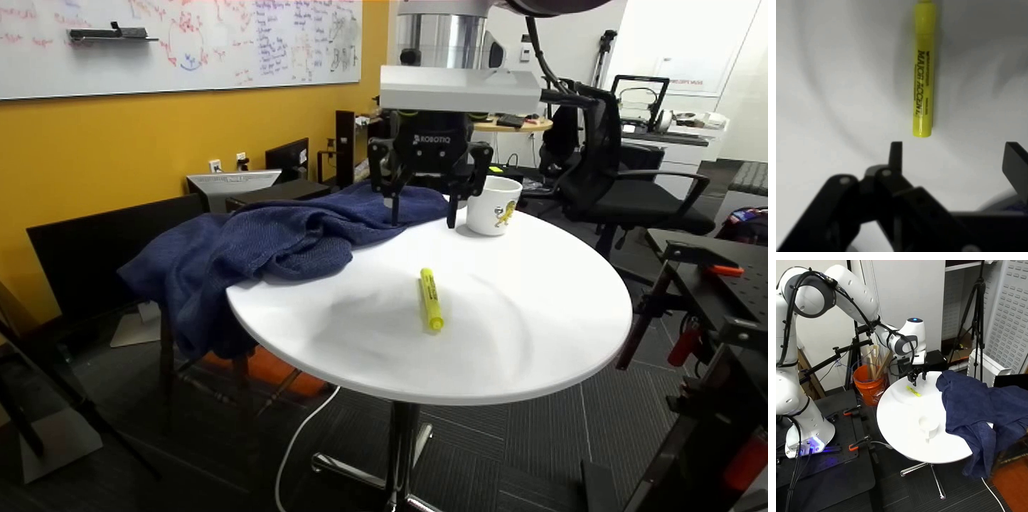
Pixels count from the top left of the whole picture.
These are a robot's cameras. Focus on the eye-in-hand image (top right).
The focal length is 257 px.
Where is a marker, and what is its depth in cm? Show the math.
Pixel: (923, 77)
Edge pixels: (913, 68), (934, 68)
Span in pixels = 934 − 913 = 21 px
Physical span ≈ 1.7 cm
Depth = focal length × physical span ÷ span in pixels = 257 × 1.7 ÷ 21 = 20.8 cm
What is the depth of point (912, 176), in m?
0.27
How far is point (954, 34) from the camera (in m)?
0.22
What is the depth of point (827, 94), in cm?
23.8
